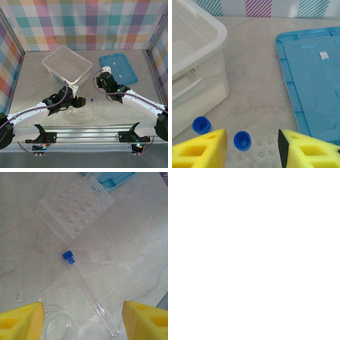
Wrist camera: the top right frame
Question: Please estimate how far the point at (232, 91) lies from the white tub at (182, 80). No need to be exact. Use a full sentence.
Answer: Measured in 3D, the distance from the point at (232, 91) to the white tub at (182, 80) is 17 centimetres.

Question: Does the white tub at (182, 80) lie farther from the camera than the blue lid at (322, 87)? Return a boolean.
Answer: False

Question: The point at (326, 133) — depth? No need to be exact. Use a full sentence.
Answer: The point at (326, 133) lies at roughly 27 centimetres from the camera.

Question: How far does the point at (290, 124) lie from the point of view of this shot? No need to be exact. Use a full sentence.
Answer: By my estimate, the point at (290, 124) is 29 centimetres from the camera.

Question: Depth of the point at (179, 99) from the viewer? No need to be exact. Use a full sentence.
Answer: Relative to the camera, the point at (179, 99) sits at a depth of 15 centimetres.

Question: What's the extra depth of the point at (232, 91) beyond the point at (214, 43)? No need to be exact. Use a full sentence.
Answer: The difference in camera distance, the point at (232, 91) minus the point at (214, 43), is 16 centimetres.

Question: What's the camera depth reading for the point at (323, 80)? No need to be exact. Use a full sentence.
Answer: In this image, the depth of the point at (323, 80) is roughly 33 centimetres.

